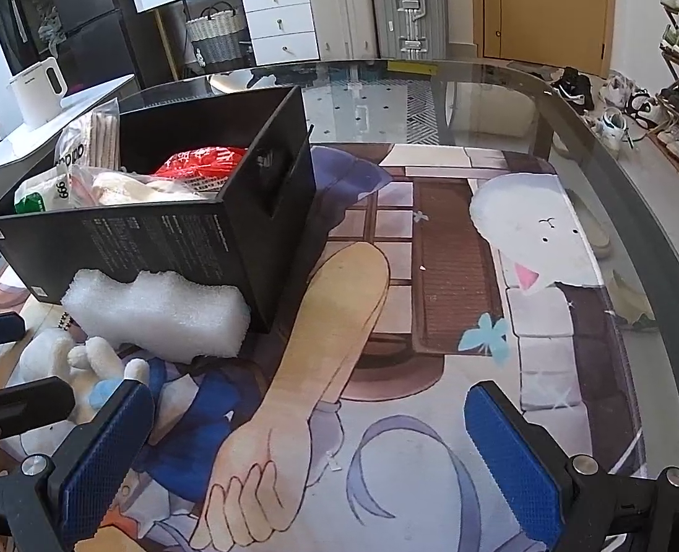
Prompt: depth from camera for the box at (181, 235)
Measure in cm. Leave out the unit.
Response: 13.2

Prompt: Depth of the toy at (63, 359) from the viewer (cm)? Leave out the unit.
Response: 12.9

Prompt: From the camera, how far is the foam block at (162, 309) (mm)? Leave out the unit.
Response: 138

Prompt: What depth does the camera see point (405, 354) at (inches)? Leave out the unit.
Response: 6.3

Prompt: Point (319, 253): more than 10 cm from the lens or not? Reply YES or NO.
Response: YES

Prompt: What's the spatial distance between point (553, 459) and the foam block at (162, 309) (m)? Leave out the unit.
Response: 0.140

